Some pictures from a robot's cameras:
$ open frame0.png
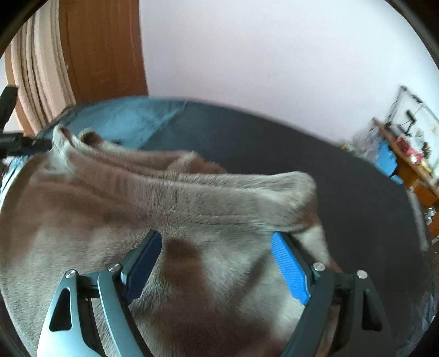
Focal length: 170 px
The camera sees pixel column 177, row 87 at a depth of 1376 mm.
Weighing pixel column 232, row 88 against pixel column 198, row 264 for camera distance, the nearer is pixel column 198, row 264.
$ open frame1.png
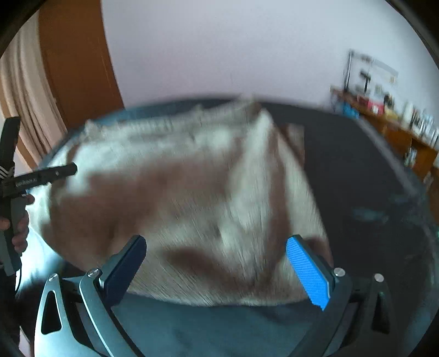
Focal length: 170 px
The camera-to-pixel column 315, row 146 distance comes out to 240 mm.
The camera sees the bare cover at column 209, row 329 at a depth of 123 mm.
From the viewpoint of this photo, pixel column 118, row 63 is 1190 mm away.
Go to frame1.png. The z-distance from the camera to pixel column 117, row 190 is 180 mm.
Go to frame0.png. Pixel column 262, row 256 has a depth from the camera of 102 mm.
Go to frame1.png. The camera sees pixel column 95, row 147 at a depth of 260 mm.
